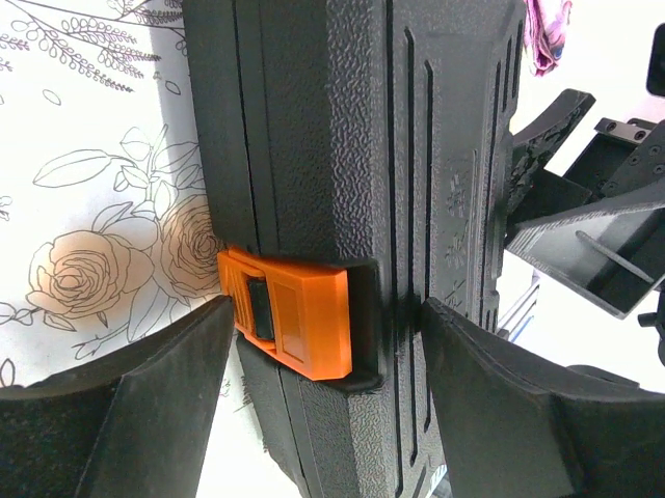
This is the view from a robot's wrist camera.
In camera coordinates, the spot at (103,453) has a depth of 6.4 cm.
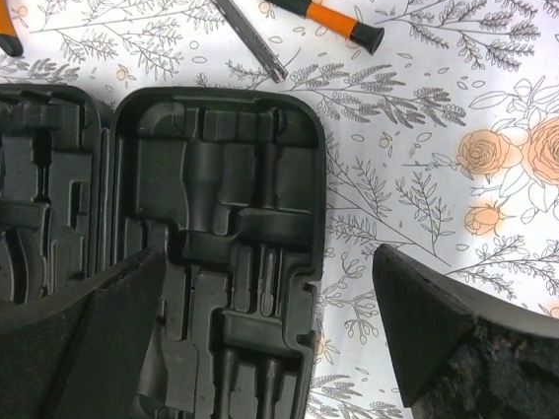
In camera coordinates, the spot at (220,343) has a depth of 25.8 cm.
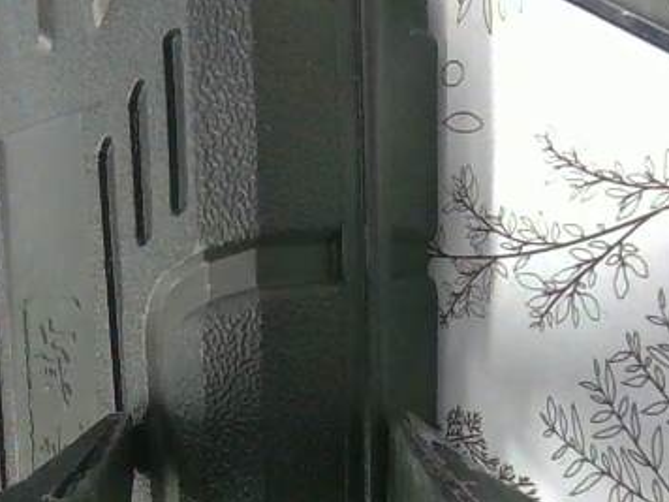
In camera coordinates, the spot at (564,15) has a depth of 14.4 cm.
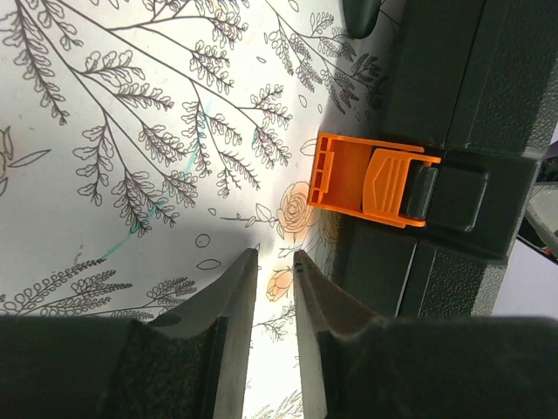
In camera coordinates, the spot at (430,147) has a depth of 15.4 cm.
